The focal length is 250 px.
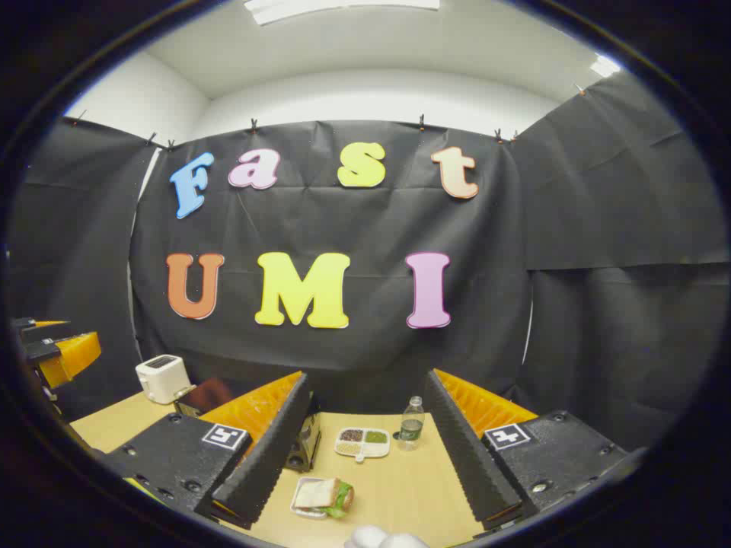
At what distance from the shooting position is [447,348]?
81.1cm

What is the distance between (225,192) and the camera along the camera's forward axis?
850mm

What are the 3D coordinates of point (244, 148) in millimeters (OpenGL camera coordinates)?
(-537, 645, -871)

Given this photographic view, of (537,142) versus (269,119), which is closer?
(537,142)

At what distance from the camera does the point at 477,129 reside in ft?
2.90

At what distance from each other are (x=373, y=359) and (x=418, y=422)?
0.33 m

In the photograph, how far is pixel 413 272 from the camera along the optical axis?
0.83 metres

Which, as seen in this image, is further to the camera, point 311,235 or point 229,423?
point 311,235

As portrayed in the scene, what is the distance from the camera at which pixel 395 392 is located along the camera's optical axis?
0.81m

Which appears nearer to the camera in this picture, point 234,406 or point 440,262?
point 234,406

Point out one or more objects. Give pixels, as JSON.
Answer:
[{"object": "small white plate", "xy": [311, 514]}]

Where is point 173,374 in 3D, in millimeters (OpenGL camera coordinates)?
(-706, -418, -617)

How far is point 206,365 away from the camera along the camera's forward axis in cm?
78.6

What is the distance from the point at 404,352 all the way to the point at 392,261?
36.6 cm

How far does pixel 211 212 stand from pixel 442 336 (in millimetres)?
1055

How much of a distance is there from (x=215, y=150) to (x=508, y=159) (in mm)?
1348

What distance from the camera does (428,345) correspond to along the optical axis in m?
0.81

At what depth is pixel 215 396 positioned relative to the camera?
0.47 meters
